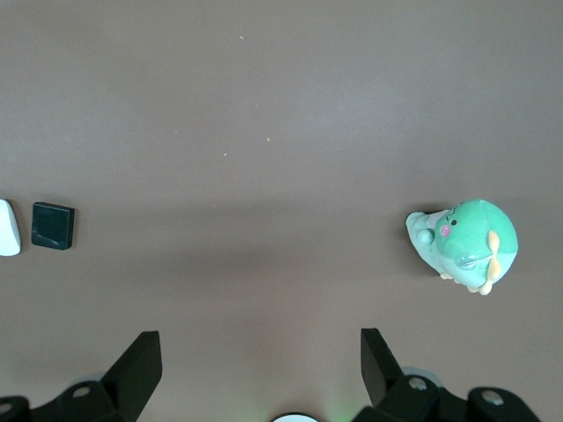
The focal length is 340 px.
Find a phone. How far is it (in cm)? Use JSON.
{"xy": [53, 225], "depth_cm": 65.1}
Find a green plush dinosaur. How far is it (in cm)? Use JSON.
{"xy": [464, 243], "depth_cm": 45.6}
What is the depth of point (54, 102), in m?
0.624
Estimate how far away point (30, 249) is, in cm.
68.1
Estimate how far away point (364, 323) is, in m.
0.666
